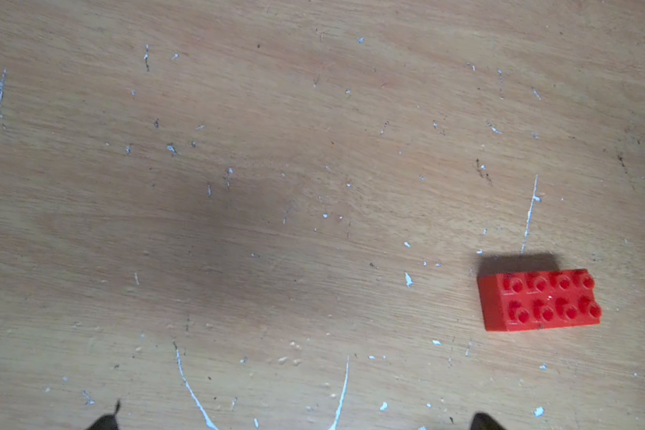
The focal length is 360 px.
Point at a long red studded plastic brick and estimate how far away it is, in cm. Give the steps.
Pixel: (525, 300)
Endpoints: (481, 304), (593, 296)
Span in pixels = √((593 - 481)² + (304 - 296)²) = 112 px
True span ≈ 6.8 cm
Distance = focal length · true span / span in pixels = 360 · 6.8 / 112 = 21.9 cm
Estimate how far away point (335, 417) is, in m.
0.202
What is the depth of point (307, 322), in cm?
21.2
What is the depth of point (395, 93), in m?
0.257
